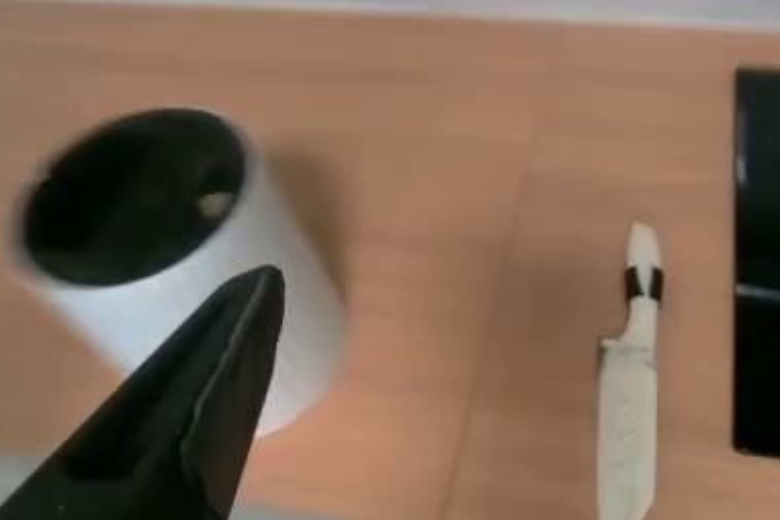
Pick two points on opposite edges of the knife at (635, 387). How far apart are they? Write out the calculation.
Physical size: about 4.4 cm
Opposite edges: (598, 386), (657, 389)
Size in pixels = sqrt((657 - 598)^2 + (389 - 386)^2) = 59 px
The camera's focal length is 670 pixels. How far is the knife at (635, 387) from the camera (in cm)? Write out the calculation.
Depth = focal length * physical size / size in pixels = 670 * 4.4 / 59 = 50.0 cm
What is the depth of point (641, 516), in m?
0.45
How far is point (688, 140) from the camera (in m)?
0.66
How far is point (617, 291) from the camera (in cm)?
55.9
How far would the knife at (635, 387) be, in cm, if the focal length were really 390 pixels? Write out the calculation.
Depth = focal length * physical size / size in pixels = 390 * 4.4 / 59 = 29.1 cm
